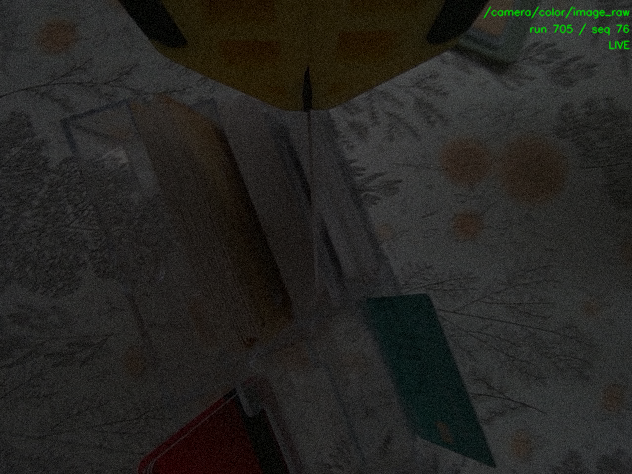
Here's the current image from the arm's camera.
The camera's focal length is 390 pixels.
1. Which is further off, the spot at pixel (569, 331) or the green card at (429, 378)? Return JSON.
{"result": "spot at pixel (569, 331)"}
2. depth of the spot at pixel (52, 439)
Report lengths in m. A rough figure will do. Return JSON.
{"result_m": 0.21}
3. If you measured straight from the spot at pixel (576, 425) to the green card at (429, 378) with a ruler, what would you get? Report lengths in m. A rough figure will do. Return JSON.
{"result_m": 0.11}
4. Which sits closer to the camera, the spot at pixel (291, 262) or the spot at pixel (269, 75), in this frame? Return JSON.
{"result": "spot at pixel (269, 75)"}
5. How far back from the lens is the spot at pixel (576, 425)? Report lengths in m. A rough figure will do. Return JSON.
{"result_m": 0.23}
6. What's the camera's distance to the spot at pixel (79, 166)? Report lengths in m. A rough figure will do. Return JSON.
{"result_m": 0.22}
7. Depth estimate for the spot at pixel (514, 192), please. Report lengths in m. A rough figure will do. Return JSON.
{"result_m": 0.23}
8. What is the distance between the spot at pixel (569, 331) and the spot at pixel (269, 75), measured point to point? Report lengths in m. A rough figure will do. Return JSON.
{"result_m": 0.24}
